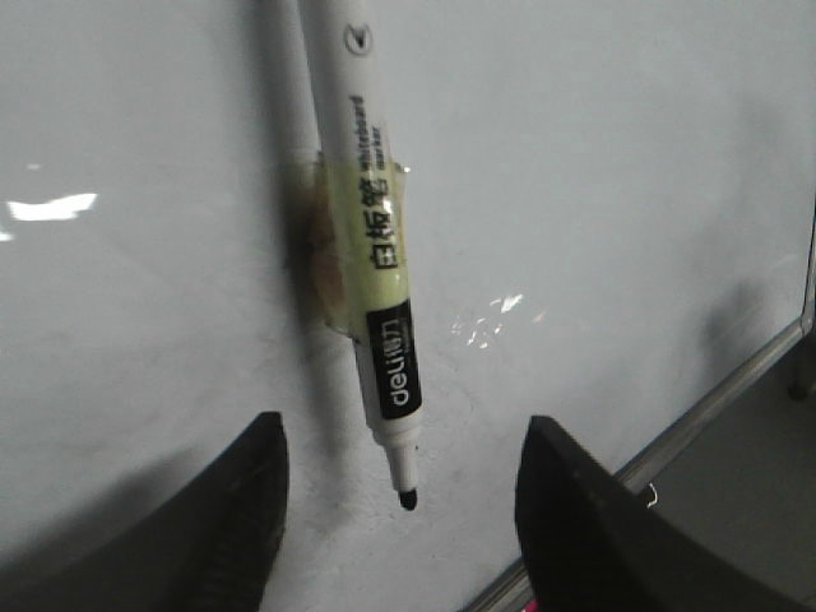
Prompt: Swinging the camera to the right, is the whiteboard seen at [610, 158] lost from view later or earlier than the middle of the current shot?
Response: later

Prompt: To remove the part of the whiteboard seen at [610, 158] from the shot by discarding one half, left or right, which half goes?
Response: right

